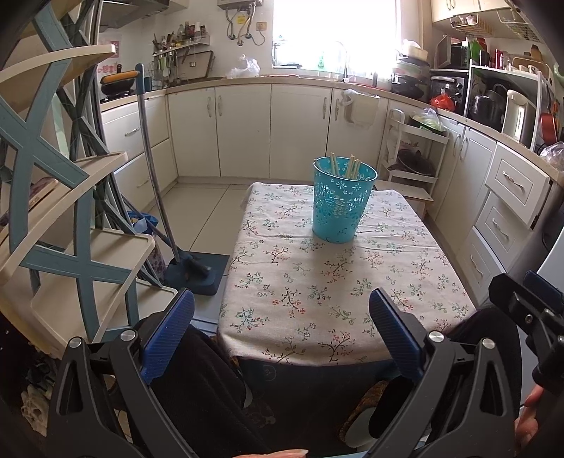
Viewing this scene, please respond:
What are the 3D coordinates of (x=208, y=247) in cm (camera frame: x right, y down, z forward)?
(-37.5, 9.7, 107.8)

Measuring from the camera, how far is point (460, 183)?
0.888m

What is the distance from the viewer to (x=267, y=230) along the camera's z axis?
496 millimetres

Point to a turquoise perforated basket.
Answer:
[340, 202]

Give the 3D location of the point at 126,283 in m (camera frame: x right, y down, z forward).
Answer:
(-0.238, 0.083, 0.265)

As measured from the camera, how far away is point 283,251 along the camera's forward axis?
1.463 ft

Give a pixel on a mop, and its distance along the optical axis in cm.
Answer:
(161, 212), 59.0 cm

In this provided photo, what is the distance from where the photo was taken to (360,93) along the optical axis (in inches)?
38.44

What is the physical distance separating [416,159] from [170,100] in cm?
172.2

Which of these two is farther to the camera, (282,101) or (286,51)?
(286,51)

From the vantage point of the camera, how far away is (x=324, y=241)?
0.477m

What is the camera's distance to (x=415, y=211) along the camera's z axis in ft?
3.674

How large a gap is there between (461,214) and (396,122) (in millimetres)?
637

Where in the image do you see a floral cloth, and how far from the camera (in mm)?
[282,282], 379 mm

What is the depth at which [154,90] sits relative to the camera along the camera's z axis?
105.6cm

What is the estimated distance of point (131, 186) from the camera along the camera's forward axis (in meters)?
1.046

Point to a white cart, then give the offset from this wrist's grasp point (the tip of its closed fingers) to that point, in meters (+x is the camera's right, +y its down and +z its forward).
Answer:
(417, 177), offset (0.843, -0.355, 0.983)

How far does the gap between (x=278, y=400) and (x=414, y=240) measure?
612 mm

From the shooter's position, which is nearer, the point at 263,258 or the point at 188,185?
the point at 263,258

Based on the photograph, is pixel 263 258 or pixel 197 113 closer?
pixel 263 258

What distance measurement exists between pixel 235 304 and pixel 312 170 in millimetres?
1282
